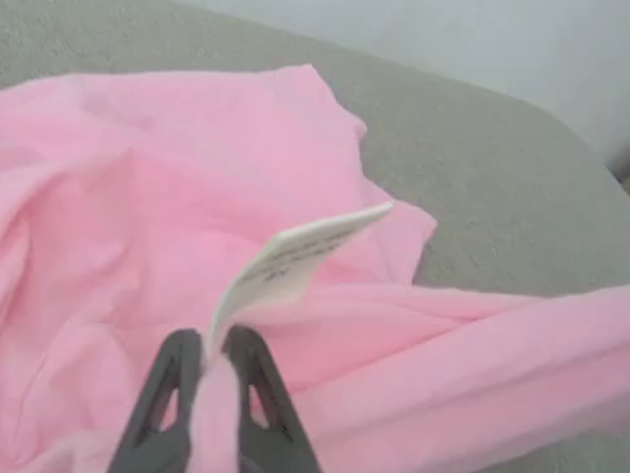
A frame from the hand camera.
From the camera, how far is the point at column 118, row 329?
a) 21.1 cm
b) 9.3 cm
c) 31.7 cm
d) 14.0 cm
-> a)
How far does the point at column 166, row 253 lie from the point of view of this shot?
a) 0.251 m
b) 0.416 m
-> a)
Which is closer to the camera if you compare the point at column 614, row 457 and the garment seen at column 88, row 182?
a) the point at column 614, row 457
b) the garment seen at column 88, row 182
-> b)
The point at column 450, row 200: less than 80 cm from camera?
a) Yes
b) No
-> a)
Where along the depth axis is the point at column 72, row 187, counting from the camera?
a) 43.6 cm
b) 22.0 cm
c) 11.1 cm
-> b)
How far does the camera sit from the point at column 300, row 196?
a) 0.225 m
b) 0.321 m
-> b)
